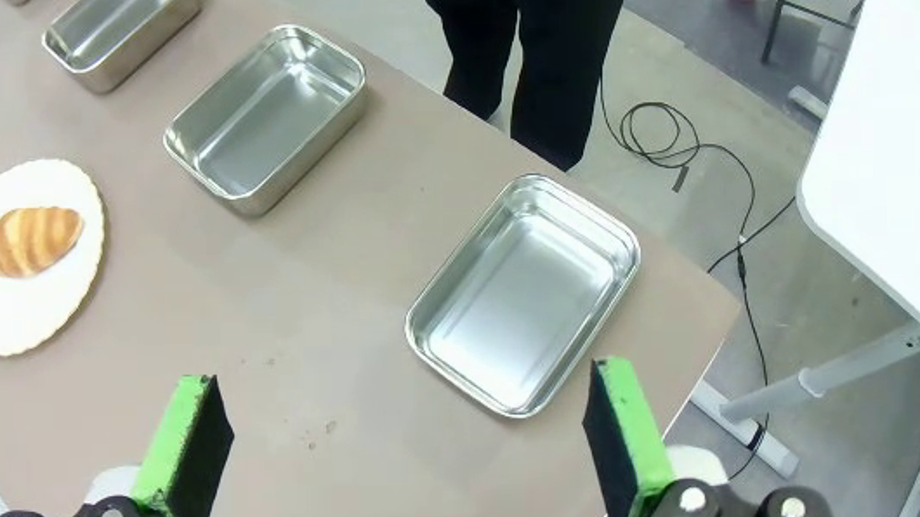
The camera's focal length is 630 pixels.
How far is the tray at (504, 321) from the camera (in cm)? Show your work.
Actual size ≈ 13.6 cm
Edges: (459, 247), (588, 341)
Apparent size = √((588 − 459)² + (341 − 247)²) = 160 px
Depth = focal length × actual size / apparent size = 630 × 13.6 / 160 = 53.5 cm
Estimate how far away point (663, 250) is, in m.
0.535
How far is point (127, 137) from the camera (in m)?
0.641
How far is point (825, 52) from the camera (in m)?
1.668
